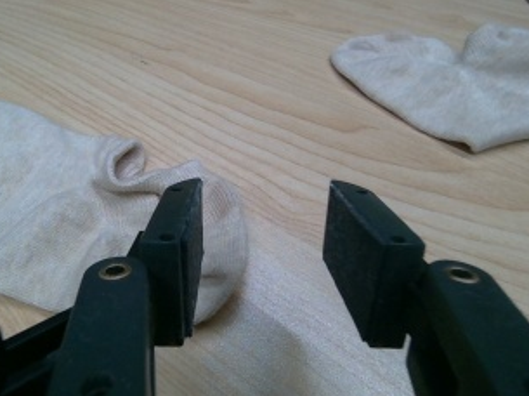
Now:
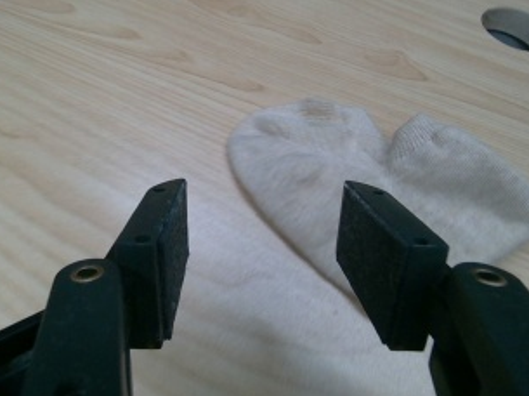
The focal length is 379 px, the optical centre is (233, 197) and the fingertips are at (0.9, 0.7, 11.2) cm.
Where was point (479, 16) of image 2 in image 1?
out of view
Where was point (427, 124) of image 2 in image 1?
[493, 27]
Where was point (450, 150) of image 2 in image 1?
[514, 41]
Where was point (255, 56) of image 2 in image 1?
[342, 13]
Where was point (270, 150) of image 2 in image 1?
[366, 56]
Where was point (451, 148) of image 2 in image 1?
[515, 39]
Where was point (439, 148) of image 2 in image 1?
[505, 41]
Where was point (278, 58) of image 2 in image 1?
[361, 13]
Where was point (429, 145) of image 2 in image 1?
[495, 40]
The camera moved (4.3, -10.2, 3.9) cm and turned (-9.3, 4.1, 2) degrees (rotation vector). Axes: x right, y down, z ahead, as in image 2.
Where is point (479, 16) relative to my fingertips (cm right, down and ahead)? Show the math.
In image 1: out of view, so can't triangulate
Depth by eye ~ 26.2 cm
Right of the camera ~ 17.2 cm
Down from the camera ~ -12.7 cm
From the fingertips = (right, down, depth) - fingertips = (17.2, -12.7, 26.2) - (0.9, 0.7, 11.2) = (16.3, -13.4, 15.0) cm
Between the fingers? no
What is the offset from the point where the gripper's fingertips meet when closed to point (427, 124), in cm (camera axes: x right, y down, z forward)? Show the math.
In image 1: (493, 27)
Lens distortion: small
With the camera's turn undone = (493, 27) rotated by (9.3, -4.1, -2) degrees = (469, -52)
Parallax in y = -52 - 124 = -176 px
Pixels from centre = -52 - 197 = -249 px
Depth = (focal length * move down - pixels from centre * move ahead) / parallax = (379 * (-10.2) - (-249) * 3.9) / (-176) = (-3865.8 - (-971.1)) / (-176) = -2894.7 / (-176) = 16.4 cm
Right of the camera = (x - centre x) * depth / focal length = (427 - 233) * 16.4 / 379 = 8.4 cm
Down from the camera = (y - centre y) * depth / focal length = (124 - 197) * 16.4 / 379 = -3.2 cm
From the fingertips = (right, down, depth) - fingertips = (8.4, -3.2, 16.4) - (0.9, 0.7, 11.2) = (7.5, -3.9, 5.2) cm
Between the fingers? no
